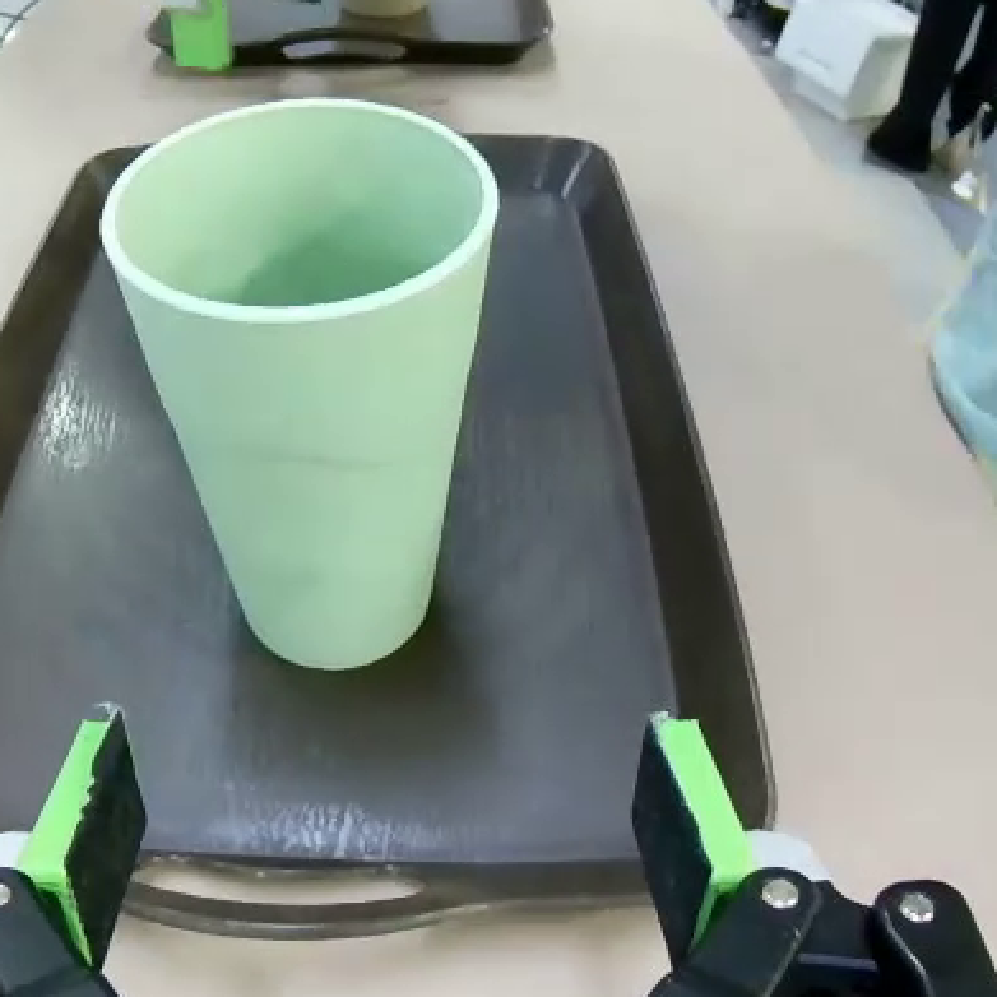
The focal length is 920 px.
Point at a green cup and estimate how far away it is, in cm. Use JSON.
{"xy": [302, 388], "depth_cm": 18.2}
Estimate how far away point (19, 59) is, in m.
0.65
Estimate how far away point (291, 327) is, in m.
0.17
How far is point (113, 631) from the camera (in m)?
0.31
